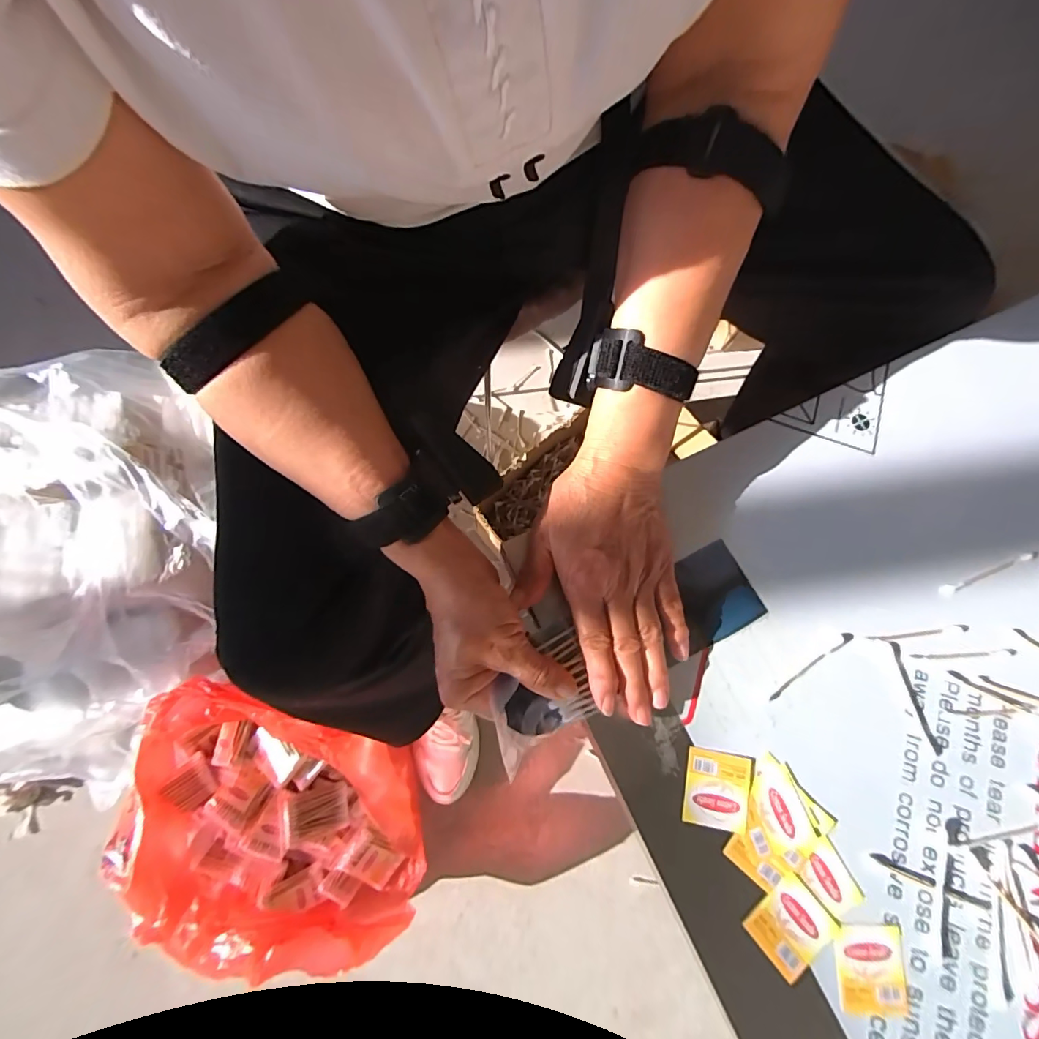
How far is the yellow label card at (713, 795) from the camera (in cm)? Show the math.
Opposite edges: (721, 752), (712, 829)
Physical size ~ 4.9 cm
Apparent size = sqrt((721 - 712)**2 + (829 - 752)**2) = 78 px
Focal length ~ 460 px
Depth = focal length * physical size / apparent size = 460 * 4.9 / 78 = 28.9 cm
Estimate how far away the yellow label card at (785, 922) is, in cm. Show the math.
Opposite edges: (761, 900), (817, 956)
Physical size ~ 4.7 cm
Apparent size = sqrt((817 - 761)**2 + (956 - 900)**2) = 79 px
Depth = focal length * physical size / apparent size = 460 * 4.7 / 79 = 27.4 cm
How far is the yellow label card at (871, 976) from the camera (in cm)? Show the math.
Opposite edges: (871, 925), (871, 1017)
Physical size ~ 5.4 cm
Apparent size = 1017 - 925 = 92 px
Depth = focal length * physical size / apparent size = 460 * 5.4 / 92 = 27.0 cm
